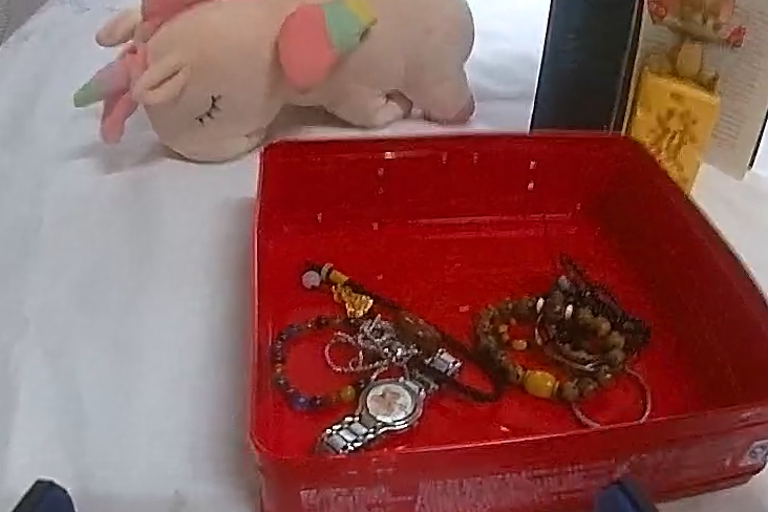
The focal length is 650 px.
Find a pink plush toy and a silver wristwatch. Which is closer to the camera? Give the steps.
Pink plush toy: pixel (358, 27), depth ≈ 42.2 cm
Silver wristwatch: pixel (392, 402), depth ≈ 30.9 cm
Comparison: 30.9 < 42.2
Closer to the camera: silver wristwatch
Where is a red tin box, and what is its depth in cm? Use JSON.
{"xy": [450, 227], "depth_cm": 42.7}
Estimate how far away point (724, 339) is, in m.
0.304
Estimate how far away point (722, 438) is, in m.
0.236
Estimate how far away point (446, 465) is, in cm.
22.5
